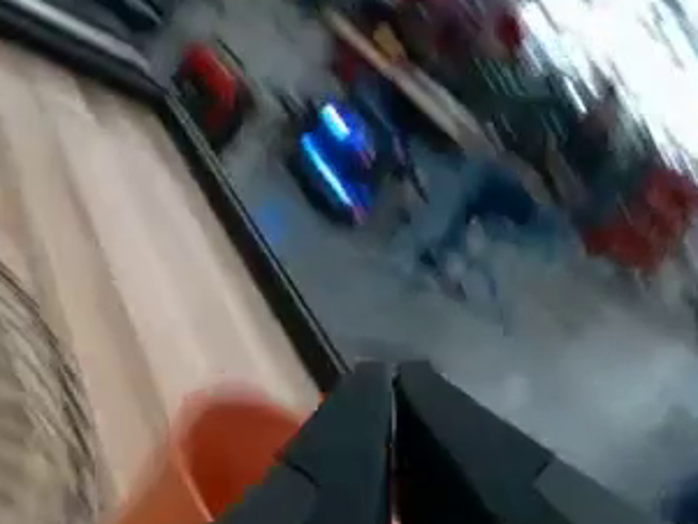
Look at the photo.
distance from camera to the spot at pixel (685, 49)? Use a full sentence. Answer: From the lens, the spot at pixel (685, 49) is about 3.347 metres away.
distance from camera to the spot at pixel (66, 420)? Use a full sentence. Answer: From the lens, the spot at pixel (66, 420) is about 0.324 metres away.
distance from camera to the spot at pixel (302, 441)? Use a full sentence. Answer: From the lens, the spot at pixel (302, 441) is about 0.076 metres away.
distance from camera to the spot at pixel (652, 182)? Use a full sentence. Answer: From the lens, the spot at pixel (652, 182) is about 3.375 metres away.
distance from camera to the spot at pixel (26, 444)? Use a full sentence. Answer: From the lens, the spot at pixel (26, 444) is about 0.297 metres away.
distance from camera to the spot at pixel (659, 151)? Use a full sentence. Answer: From the lens, the spot at pixel (659, 151) is about 3.373 metres away.
